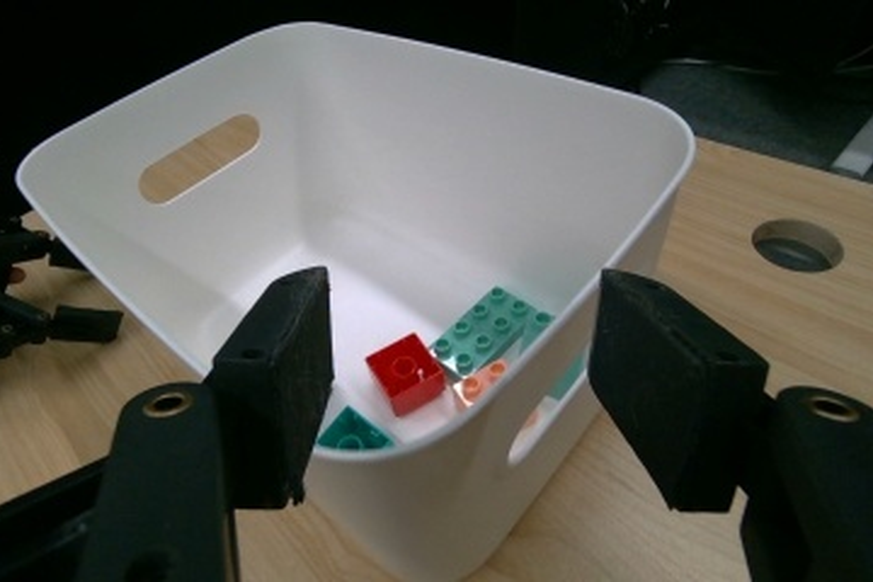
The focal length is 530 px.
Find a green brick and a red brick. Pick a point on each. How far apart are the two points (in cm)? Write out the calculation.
Green brick: at (493, 326), depth ≈ 30.0 cm
Red brick: at (406, 372), depth ≈ 28.9 cm
Offset across the image ≈ 5.5 cm
Depth offset = 30.0 − 28.9 = 1.1 cm
Distance = √(offset across the image² + depth offset²) = √(5.5² + 1.1²) = 5.6 cm
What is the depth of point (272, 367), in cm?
7.2
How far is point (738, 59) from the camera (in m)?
1.665
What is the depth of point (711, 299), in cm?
31.3
